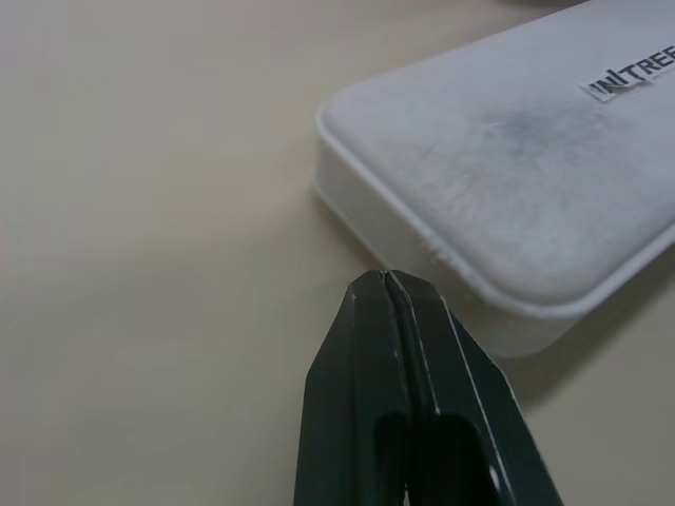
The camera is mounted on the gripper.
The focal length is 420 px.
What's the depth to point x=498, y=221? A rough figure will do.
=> It's roughly 92 mm from the lens.
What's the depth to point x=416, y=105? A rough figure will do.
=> It's roughly 113 mm from the lens.
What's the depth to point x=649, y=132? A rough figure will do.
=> It's roughly 114 mm from the lens.
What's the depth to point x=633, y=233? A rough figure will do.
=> It's roughly 94 mm from the lens.
